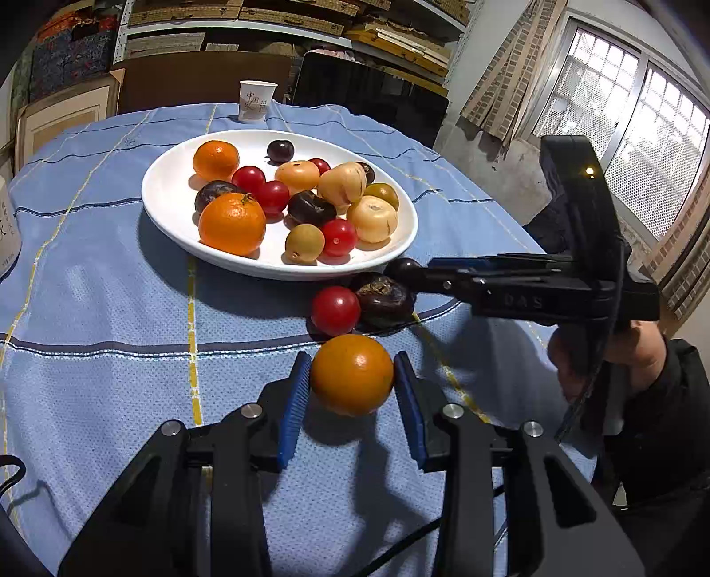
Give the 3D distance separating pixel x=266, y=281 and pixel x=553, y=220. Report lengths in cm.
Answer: 136 cm
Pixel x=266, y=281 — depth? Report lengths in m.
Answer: 0.18 m
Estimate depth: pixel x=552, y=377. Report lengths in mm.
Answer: 201 mm
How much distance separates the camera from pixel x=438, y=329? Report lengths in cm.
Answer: 20 cm
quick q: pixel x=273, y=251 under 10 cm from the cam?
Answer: no
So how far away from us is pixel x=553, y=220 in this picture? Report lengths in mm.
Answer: 1007 mm
